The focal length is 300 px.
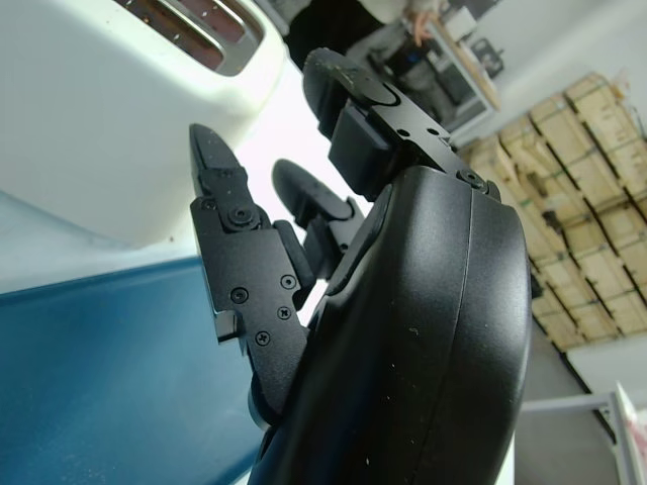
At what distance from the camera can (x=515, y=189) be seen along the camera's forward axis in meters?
2.702

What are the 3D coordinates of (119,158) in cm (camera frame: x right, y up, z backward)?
(-10.6, 4.4, -16.4)

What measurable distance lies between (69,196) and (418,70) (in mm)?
3254

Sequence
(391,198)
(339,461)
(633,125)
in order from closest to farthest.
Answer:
(339,461), (391,198), (633,125)

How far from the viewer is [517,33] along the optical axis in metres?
2.809

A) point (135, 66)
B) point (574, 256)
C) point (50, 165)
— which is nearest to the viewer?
point (135, 66)

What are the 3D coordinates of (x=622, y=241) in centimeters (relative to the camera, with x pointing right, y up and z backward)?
(251.4, -2.7, -243.8)

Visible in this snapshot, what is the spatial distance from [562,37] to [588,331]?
2718 millimetres

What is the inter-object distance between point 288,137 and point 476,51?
3347 mm

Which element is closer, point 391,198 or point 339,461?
point 339,461

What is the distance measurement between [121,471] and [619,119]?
3.334 m

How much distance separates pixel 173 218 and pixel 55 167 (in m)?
0.072

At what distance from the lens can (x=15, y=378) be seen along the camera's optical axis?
0.169m

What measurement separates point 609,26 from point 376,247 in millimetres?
3849

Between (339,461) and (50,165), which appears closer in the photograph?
(339,461)

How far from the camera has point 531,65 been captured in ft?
9.323

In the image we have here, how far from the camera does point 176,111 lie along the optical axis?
5.55 inches

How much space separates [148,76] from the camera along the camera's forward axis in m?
0.129

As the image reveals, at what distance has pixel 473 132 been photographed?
9.651ft

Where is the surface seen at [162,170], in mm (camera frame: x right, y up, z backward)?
(-86, 38, -171)

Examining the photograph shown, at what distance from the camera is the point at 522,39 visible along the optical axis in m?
2.803

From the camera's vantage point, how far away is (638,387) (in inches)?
108.34

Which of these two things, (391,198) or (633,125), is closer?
(391,198)
